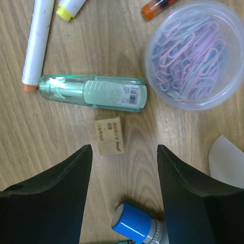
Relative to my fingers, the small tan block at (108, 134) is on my left.
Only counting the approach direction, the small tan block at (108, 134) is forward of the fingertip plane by 0.8 inches.
